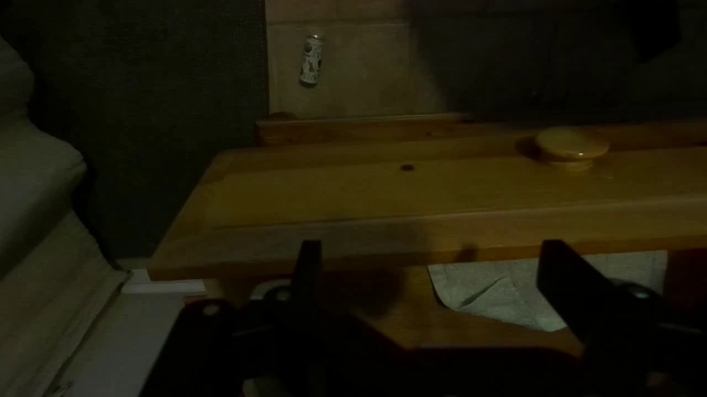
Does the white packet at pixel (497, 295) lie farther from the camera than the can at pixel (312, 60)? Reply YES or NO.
NO.
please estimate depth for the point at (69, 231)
About 99.8 cm.
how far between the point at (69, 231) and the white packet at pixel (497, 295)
Approximately 102.8 cm.
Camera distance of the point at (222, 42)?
Somewhere near 86.1 cm.
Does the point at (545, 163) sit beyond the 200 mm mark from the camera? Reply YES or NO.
YES.
